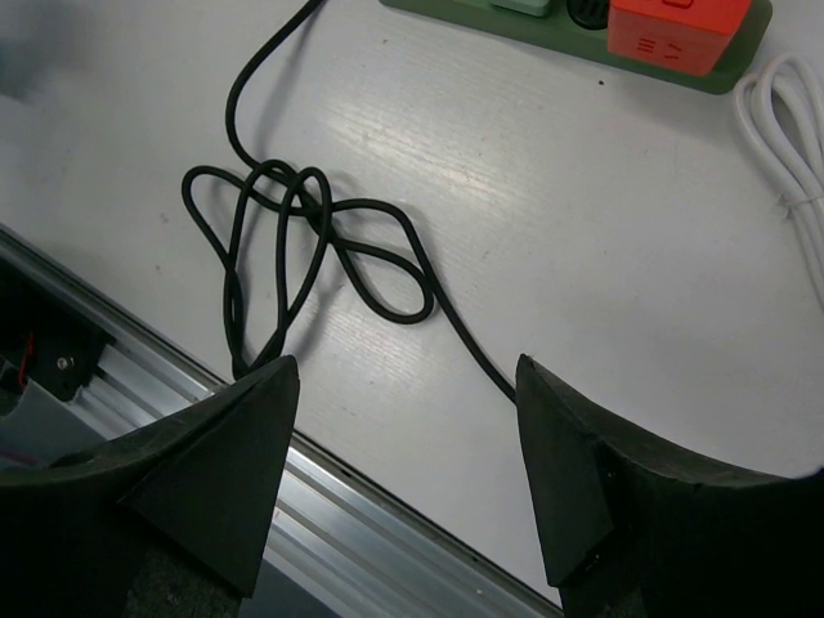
### If a visual-servo error is the red adapter at x=679, y=35's pixel position minus the green power strip at x=554, y=31's, does the x part of that error point right or left?
Right

### Turn this photo 90° to the right: does the green power strip at x=554, y=31 end up below or above the red adapter at x=679, y=35?
Above

